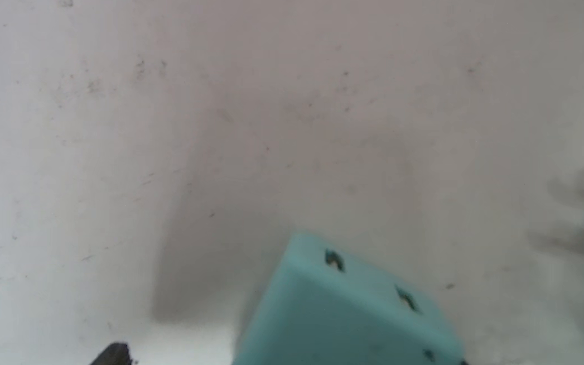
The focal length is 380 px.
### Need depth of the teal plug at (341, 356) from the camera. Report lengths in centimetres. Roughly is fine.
I'd estimate 8 cm.

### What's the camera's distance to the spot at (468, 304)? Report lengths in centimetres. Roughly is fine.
It's about 10 cm away.

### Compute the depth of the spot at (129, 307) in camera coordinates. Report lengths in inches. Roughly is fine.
I'd say 4 in.

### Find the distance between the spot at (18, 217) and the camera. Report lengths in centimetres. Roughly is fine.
Maybe 11 cm.

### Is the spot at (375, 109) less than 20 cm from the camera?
yep

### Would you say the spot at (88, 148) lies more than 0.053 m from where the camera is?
yep

